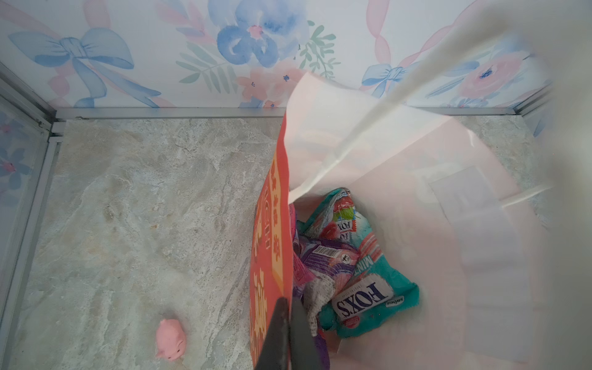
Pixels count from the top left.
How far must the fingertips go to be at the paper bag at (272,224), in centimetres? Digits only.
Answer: 3.9
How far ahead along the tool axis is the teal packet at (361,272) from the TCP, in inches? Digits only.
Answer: 4.2
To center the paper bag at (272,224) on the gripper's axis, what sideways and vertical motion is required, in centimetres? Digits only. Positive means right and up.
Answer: -0.9, 2.2
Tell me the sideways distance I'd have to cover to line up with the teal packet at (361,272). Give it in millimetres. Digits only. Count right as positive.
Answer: 80
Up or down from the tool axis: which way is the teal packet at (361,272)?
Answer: down
